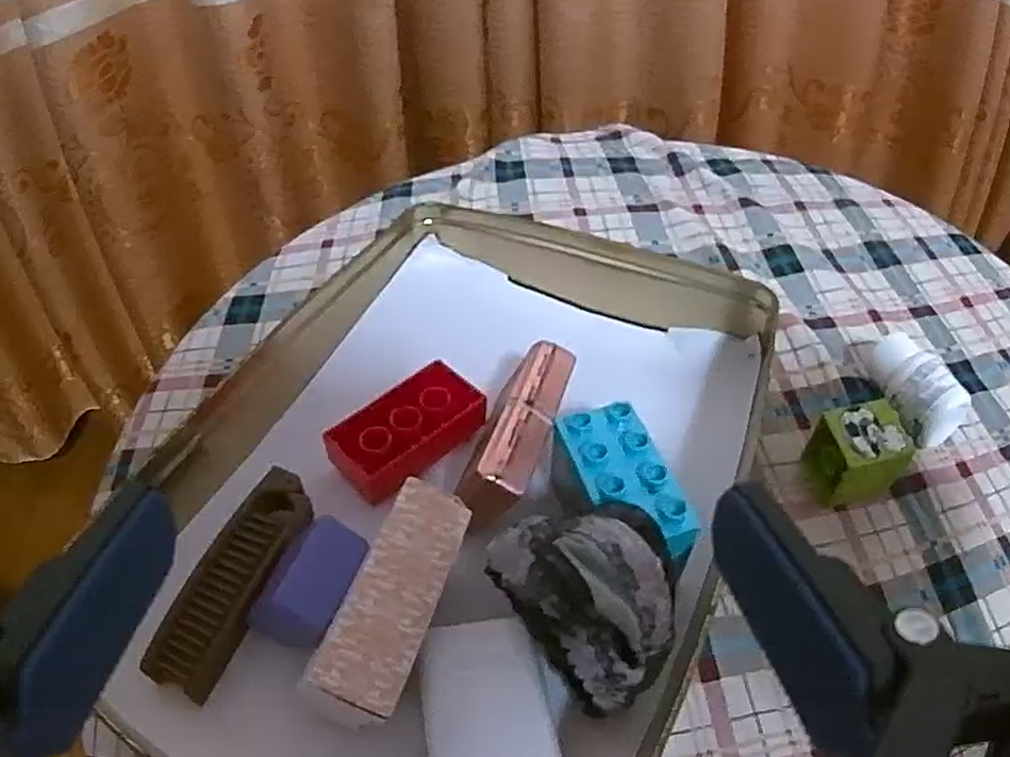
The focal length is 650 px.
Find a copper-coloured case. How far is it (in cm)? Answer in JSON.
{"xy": [519, 433], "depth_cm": 22.8}
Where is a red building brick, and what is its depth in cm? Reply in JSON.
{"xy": [404, 446], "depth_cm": 25.9}
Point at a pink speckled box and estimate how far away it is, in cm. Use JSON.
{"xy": [388, 604], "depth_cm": 17.8}
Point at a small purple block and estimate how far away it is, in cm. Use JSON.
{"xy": [312, 579], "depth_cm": 19.0}
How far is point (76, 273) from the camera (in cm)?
74.7
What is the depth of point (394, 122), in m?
0.632
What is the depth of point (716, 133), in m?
0.663
